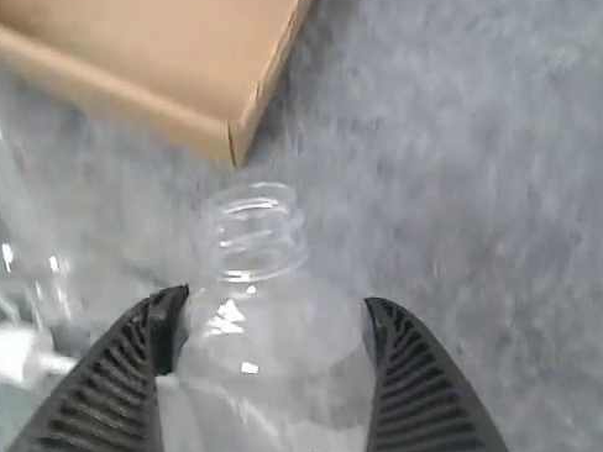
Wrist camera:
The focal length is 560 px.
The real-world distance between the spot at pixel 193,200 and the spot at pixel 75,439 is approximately 0.186 m.
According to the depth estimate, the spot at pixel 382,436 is 0.090 m from the camera.
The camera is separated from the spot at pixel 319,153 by 0.271 m.
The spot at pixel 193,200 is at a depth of 0.265 m.
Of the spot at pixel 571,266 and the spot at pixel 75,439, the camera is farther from the spot at pixel 571,266.
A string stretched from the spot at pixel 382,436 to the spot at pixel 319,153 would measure 0.194 m.
